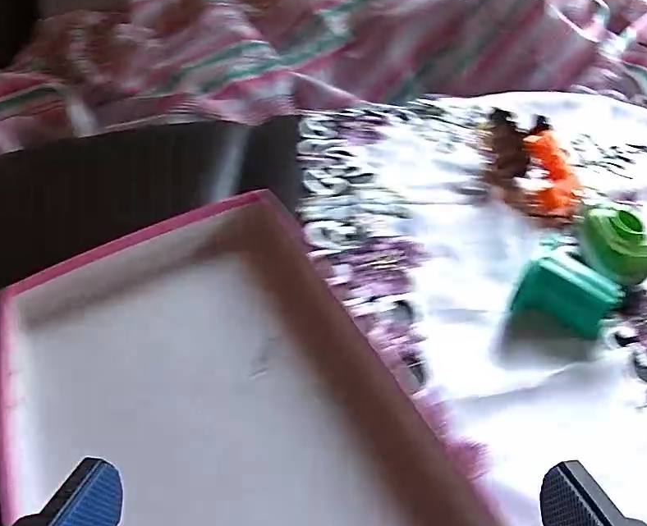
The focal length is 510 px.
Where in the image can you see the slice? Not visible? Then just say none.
none
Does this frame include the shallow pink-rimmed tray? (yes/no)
Yes
